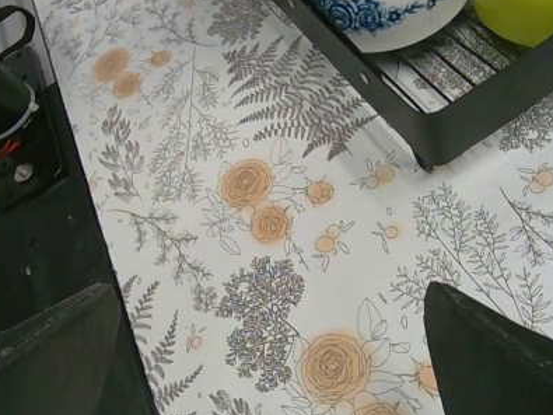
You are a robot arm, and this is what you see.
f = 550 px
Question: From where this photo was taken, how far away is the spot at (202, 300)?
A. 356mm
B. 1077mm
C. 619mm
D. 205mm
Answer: A. 356mm

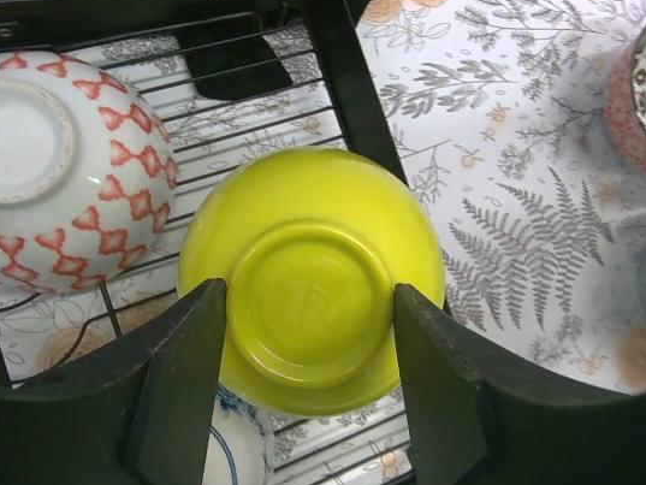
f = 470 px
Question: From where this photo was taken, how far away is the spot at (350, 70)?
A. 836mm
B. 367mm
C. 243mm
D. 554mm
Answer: C. 243mm

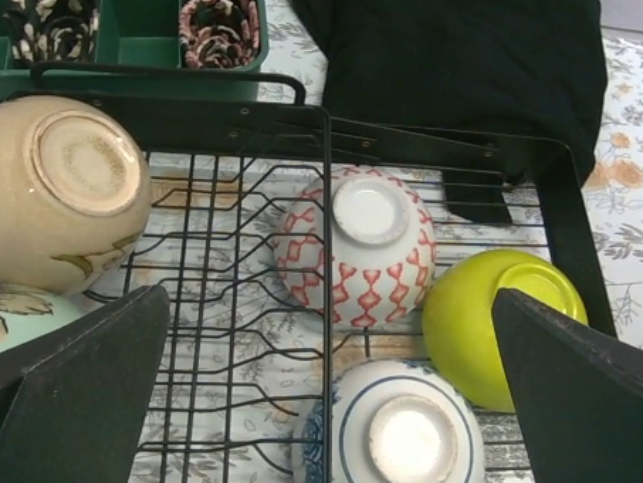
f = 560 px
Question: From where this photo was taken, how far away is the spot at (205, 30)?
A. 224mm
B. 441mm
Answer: B. 441mm

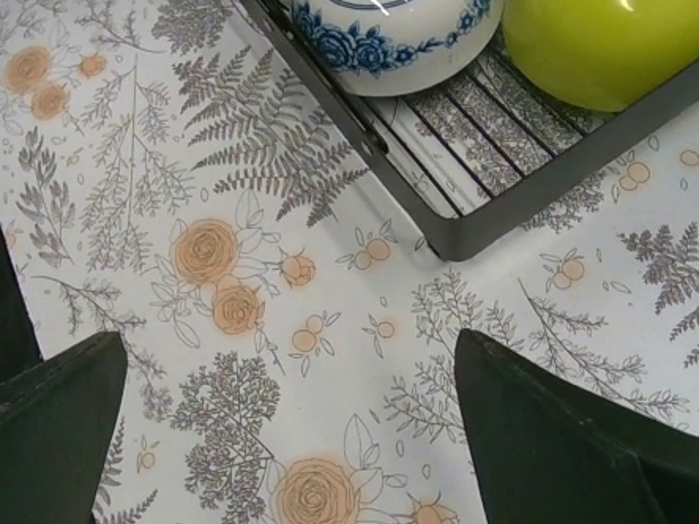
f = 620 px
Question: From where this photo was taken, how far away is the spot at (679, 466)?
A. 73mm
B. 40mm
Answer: A. 73mm

